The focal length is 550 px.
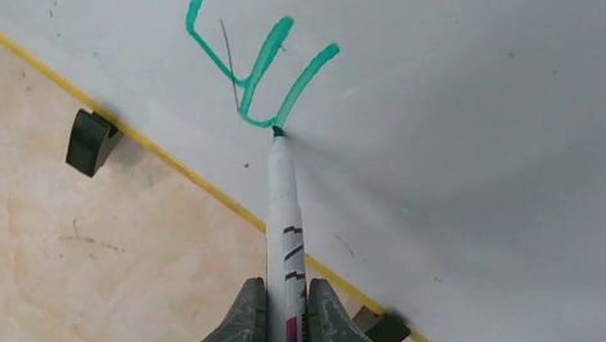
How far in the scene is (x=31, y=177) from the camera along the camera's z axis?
259 mm

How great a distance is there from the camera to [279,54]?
6.14 inches

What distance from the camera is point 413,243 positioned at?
0.184m

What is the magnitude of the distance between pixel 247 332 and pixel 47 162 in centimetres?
19.8

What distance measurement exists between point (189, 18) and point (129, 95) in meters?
0.058

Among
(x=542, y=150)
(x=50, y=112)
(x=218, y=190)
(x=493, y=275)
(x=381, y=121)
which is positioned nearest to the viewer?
(x=542, y=150)

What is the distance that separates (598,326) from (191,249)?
17.1 cm

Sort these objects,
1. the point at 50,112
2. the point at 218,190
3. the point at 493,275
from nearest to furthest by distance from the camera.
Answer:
the point at 493,275, the point at 218,190, the point at 50,112

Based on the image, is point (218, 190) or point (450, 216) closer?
point (450, 216)

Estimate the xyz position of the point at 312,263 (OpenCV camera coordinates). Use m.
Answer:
(0.004, 0.039, 0.228)

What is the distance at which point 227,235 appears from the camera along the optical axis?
10.06 inches

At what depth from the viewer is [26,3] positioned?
0.202 meters

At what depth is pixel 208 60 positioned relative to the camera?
173mm

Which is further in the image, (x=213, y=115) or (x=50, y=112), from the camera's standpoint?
(x=50, y=112)

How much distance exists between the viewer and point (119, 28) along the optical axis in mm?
184

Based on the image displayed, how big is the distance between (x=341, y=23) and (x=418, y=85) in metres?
0.024

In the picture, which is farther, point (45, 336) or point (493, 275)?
point (45, 336)

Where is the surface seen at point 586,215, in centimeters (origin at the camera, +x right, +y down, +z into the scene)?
(7.2, 1.1, 13.9)

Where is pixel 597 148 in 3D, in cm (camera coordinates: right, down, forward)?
(6.7, -0.5, 12.4)

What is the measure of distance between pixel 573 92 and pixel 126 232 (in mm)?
204

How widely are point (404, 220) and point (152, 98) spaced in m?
0.101

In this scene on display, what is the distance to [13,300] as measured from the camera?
26.5cm

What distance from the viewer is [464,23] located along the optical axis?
4.78 inches
